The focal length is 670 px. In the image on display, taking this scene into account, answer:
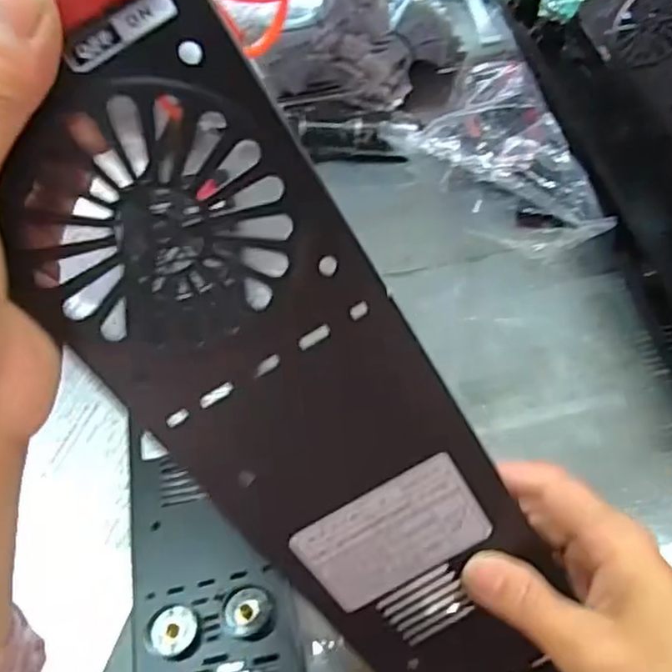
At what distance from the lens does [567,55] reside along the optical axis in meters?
0.683

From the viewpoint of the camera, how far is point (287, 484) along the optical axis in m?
0.251

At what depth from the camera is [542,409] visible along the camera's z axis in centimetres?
48.4

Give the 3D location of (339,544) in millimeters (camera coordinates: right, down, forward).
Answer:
(3, 82, 265)

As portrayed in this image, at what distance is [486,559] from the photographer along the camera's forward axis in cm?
27.7

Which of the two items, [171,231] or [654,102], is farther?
[654,102]

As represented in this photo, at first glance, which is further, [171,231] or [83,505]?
[83,505]

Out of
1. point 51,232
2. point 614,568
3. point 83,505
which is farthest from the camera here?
point 83,505

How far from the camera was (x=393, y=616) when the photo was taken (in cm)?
29.0

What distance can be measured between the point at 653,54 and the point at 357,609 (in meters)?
0.573

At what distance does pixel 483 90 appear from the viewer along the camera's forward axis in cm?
60.6

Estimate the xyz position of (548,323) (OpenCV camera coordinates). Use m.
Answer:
(0.175, -0.011, 0.532)

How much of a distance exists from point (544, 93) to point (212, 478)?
49.6 cm

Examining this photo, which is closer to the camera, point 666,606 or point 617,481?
point 666,606

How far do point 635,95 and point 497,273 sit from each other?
0.234 m

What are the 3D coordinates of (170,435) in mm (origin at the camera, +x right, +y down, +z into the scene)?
(-56, 34, 236)

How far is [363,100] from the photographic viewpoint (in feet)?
2.236

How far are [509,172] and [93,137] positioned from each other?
0.367 m

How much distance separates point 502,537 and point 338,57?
21.39 inches

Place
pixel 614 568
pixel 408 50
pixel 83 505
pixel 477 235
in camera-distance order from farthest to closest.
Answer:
pixel 408 50 > pixel 477 235 > pixel 83 505 > pixel 614 568

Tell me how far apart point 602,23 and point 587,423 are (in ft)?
1.429

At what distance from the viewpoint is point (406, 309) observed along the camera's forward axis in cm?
53.8

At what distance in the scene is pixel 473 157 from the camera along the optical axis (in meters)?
0.500
